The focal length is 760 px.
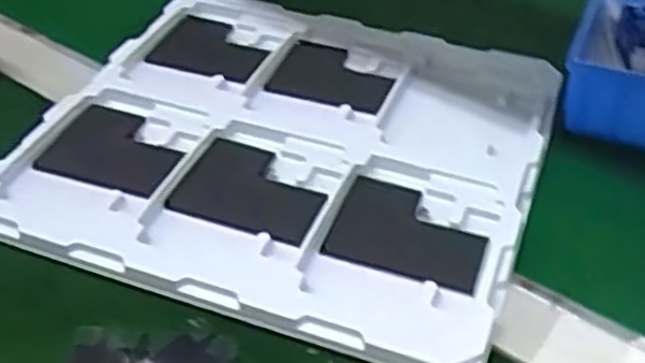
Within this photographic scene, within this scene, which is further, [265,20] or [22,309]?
[265,20]

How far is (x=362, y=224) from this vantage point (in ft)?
1.509

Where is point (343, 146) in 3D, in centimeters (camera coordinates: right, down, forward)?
(1.4, -2.3, 49.9)

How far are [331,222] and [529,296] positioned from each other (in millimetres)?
122

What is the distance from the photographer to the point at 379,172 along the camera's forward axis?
0.489 meters

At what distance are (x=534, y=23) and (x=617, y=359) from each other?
0.407m

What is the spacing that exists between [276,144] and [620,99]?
229mm

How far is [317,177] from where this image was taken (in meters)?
0.492

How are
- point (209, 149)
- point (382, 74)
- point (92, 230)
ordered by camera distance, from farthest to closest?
point (382, 74), point (209, 149), point (92, 230)

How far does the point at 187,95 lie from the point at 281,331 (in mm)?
214

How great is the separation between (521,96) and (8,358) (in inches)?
14.44

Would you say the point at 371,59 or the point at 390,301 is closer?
the point at 390,301

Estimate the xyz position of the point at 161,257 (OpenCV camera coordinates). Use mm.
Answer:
(-89, 42, 438)

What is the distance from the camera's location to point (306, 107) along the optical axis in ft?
1.775

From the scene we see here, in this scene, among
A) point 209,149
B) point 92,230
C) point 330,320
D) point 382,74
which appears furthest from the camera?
point 382,74

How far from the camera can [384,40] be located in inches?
23.44

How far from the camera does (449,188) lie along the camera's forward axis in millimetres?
478

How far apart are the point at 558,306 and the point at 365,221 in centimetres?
12.1

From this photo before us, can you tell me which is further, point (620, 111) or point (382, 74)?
point (382, 74)

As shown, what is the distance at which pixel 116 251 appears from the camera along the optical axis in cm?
43.9

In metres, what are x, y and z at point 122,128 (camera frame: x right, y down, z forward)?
(-0.136, -0.037, 0.530)

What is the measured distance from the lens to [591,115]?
49.9cm

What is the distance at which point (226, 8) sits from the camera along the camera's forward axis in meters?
0.646
